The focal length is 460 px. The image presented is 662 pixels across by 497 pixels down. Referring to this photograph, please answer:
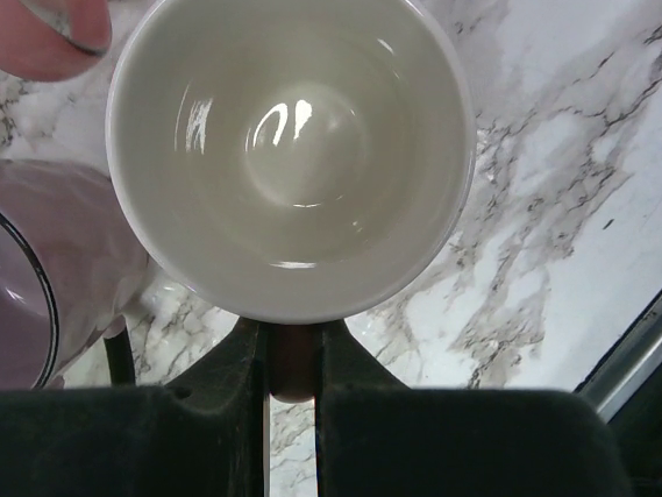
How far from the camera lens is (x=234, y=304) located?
0.340 feet

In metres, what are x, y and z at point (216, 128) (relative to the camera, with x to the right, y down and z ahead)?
(-0.033, -0.034, 0.130)

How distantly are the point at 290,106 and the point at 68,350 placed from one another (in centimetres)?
10.8

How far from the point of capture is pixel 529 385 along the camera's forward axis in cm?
24.0

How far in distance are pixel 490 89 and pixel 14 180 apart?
0.192 metres

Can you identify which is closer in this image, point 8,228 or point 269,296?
point 269,296

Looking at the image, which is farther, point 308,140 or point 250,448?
point 308,140

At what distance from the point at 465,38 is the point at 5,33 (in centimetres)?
17.0

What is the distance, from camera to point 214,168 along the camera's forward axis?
13.1cm

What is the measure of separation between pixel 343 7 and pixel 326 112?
35 mm

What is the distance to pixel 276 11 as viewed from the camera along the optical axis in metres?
0.107

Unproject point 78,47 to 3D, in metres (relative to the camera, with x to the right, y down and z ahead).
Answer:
(-0.078, -0.063, 0.138)

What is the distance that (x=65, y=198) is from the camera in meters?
0.167

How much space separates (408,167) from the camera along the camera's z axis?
0.123 m

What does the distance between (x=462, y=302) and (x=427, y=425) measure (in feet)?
0.671

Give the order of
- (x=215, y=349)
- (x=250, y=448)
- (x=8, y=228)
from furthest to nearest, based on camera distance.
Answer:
(x=8, y=228) > (x=215, y=349) > (x=250, y=448)

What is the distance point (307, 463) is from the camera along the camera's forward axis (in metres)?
0.251

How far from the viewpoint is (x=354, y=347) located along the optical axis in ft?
0.328

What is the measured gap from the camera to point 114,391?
3.4 centimetres

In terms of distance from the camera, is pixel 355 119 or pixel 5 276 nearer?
pixel 355 119

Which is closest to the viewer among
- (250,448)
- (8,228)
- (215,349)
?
(250,448)

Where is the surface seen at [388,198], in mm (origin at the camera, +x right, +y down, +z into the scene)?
(16, -14, 130)

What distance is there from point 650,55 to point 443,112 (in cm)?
15.6
